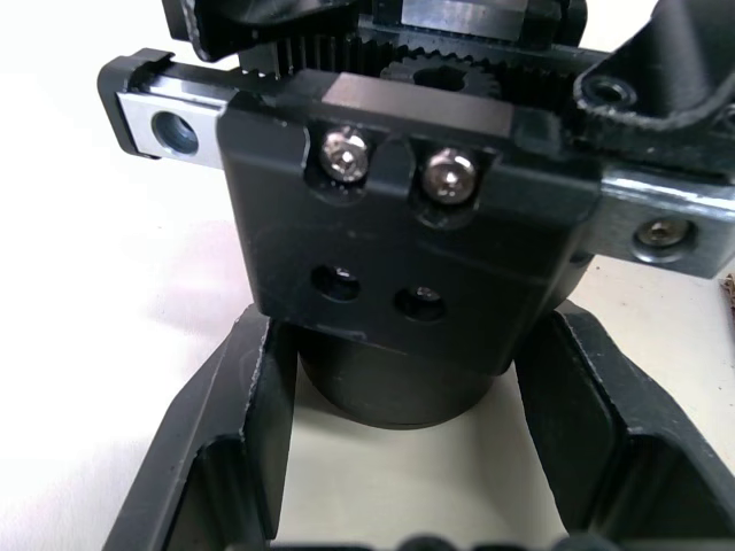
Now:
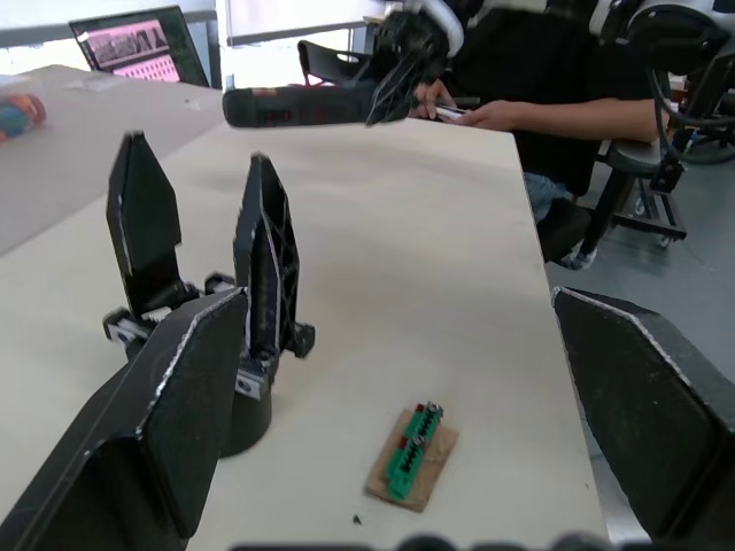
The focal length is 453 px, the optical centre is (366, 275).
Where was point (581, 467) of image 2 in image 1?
out of view
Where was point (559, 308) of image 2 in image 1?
on the gripper
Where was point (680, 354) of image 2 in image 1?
on the gripper
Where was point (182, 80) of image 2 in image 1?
out of view
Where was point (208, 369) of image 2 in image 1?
on the gripper
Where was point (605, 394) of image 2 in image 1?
on the gripper
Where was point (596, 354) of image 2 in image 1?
on the gripper
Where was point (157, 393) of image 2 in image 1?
on the gripper
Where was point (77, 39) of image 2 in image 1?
out of view
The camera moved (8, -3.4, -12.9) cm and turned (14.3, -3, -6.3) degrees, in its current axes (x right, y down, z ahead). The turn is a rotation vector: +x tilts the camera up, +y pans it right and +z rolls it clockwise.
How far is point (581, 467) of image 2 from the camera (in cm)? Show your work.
Same point in image 1: out of view, so can't triangulate
Estimated depth ~ 21.9 cm
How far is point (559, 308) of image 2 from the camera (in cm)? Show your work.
Same point in image 1: it moves with the camera, so can't triangulate
Estimated depth ~ 10.0 cm
